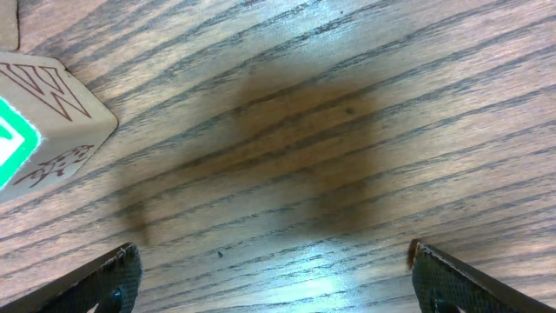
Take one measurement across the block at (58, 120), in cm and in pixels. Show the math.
Real span ≈ 3.9 cm
Opposite edges: (58, 62), (58, 181)
Span in the image = 181 - 62 = 119 px
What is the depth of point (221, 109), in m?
0.093
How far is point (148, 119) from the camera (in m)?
0.095
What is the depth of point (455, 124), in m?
0.088
